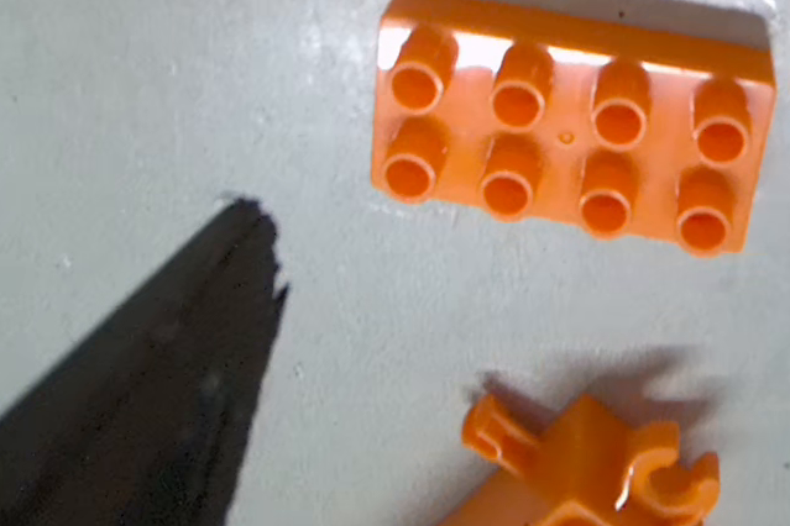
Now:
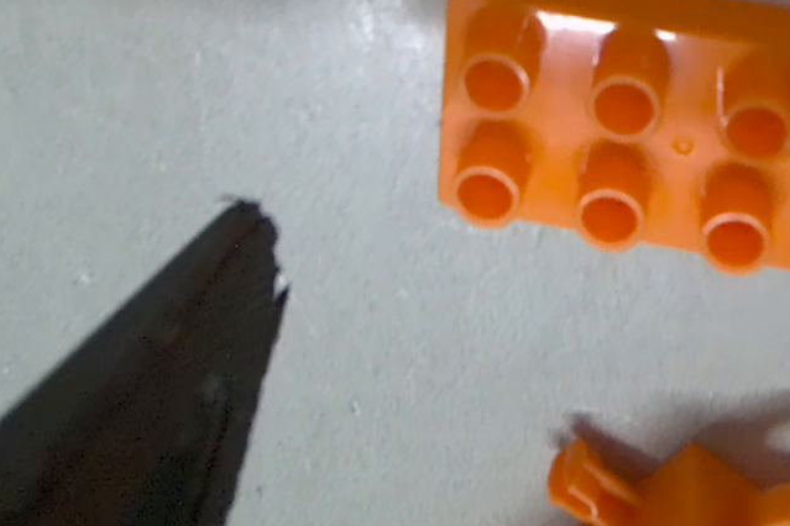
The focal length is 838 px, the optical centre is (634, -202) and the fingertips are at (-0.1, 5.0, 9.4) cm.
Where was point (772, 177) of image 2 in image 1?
[635, 161]
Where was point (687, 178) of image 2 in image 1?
[570, 162]
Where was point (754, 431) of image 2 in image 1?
[633, 383]
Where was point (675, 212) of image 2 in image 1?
[560, 191]
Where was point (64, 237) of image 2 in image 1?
[50, 225]
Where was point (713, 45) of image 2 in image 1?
[590, 57]
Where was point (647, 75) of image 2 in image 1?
[534, 80]
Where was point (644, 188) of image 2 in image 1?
[535, 170]
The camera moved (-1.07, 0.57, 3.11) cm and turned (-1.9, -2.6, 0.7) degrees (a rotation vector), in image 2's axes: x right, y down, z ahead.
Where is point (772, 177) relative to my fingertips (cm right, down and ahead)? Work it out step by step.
In image 1: (635, 161)
Lens distortion: small
With the camera's turn undone = (635, 161) rotated by (1.9, 2.6, -0.7) degrees = (677, 129)
Parallax in x = 677 - 772 = -95 px
Pixels from centre = 677 - 634 = 43 px
Depth = (focal length · move right - pixels from centre · move ahead) / parallax = (838 · (-1.07) - 43 · 3.11) / (-95) = (-896.66 - 133.73) / (-95) = -1030.39 / (-95) = 10.8 cm
Right of the camera ≈ 1.8 cm
Down from the camera ≈ 4.6 cm
Offset = (right, down, depth) - fingertips = (1.8, 4.6, 10.8) - (-0.1, 5.0, 9.4) = (1.9, -0.4, 1.4) cm
Is that point where the fingertips would close? maybe
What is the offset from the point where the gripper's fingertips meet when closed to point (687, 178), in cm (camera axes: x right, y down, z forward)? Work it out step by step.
In image 1: (570, 162)
Lens distortion: small
With the camera's turn undone = (570, 162) rotated by (1.9, 2.6, -0.7) degrees = (613, 129)
Parallax in x = 613 - 687 = -74 px
Pixels from centre = 613 - 634 = -21 px
Depth = (focal length · move right - pixels from centre · move ahead) / parallax = (838 · (-1.07) - (-21) · 3.11) / (-74) = (-896.66 - (-65.31)) / (-74) = -831.35 / (-74) = 11.2 cm
Right of the camera ≈ 0.7 cm
Down from the camera ≈ 4.8 cm
Offset = (right, down, depth) - fingertips = (0.7, 4.8, 11.2) - (-0.1, 5.0, 9.4) = (0.8, -0.2, 1.8) cm
Is that point where the fingertips would close? no
